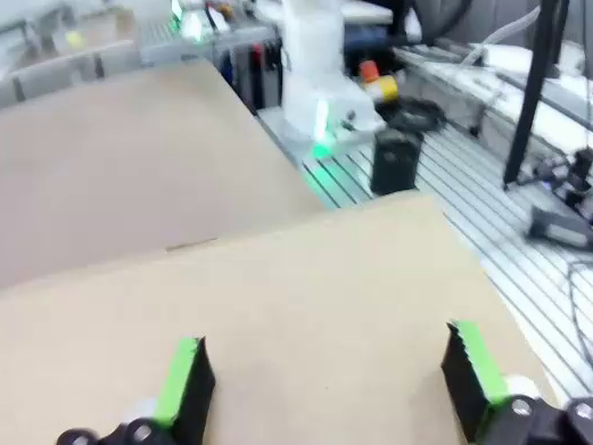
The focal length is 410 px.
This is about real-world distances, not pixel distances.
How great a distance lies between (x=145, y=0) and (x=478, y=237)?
9.046ft

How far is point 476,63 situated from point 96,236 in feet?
3.050

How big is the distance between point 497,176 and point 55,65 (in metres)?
1.490

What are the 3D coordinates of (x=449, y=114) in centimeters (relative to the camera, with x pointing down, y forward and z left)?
(-24.7, 87.1, -34.4)

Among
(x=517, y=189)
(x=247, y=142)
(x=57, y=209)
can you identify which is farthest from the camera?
(x=517, y=189)

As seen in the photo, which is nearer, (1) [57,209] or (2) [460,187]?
(1) [57,209]

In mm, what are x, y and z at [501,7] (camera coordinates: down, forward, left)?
(-1356, 2111, -1264)

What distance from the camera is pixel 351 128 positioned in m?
0.772

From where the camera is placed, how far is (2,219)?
0.388 m

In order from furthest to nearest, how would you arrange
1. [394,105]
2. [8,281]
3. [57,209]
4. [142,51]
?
[142,51] → [394,105] → [57,209] → [8,281]

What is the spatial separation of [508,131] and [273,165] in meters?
0.515

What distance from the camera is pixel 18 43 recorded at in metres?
1.642

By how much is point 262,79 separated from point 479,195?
1.490m

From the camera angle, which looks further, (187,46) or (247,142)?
(187,46)

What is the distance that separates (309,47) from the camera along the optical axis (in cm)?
69.4

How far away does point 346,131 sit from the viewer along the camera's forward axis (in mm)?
770

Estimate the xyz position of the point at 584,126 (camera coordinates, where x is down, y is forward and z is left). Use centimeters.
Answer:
(-19.8, 67.1, -57.5)

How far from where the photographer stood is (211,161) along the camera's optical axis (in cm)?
47.4

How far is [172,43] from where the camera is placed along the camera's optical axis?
139.1 centimetres

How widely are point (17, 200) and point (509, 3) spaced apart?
264.6 cm

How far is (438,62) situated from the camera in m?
0.911

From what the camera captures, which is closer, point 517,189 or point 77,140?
point 77,140

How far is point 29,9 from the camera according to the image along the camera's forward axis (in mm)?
2259
